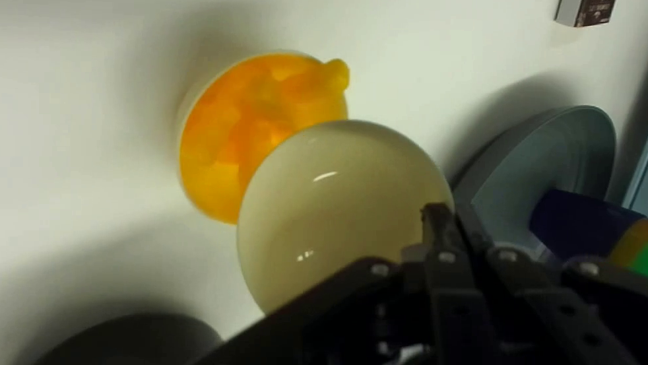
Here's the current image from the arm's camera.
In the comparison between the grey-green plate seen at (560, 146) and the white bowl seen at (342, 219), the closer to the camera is the white bowl.
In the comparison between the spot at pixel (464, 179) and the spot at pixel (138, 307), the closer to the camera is the spot at pixel (138, 307).
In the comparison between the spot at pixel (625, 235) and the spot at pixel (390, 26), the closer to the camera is the spot at pixel (390, 26).
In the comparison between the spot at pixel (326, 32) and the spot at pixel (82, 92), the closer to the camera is the spot at pixel (82, 92).
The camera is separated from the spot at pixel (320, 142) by 7.0 in.
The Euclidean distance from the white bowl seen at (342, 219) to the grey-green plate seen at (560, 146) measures 13.3 in.
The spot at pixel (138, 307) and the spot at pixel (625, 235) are 14.9 in apart.
